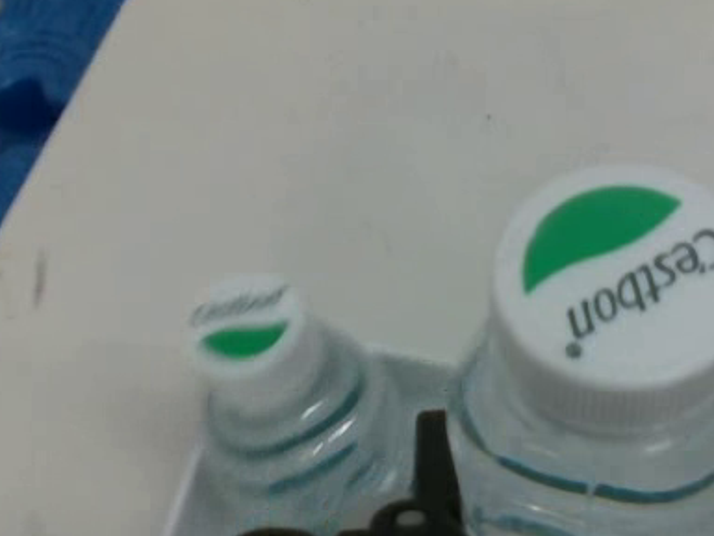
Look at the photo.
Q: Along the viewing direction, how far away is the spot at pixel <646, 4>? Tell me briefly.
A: It's 56.1 cm away.
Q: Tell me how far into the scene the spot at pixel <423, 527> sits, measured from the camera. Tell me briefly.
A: About 14.2 cm from the camera.
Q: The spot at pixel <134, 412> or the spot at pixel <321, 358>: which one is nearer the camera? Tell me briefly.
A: The spot at pixel <321, 358> is closest.
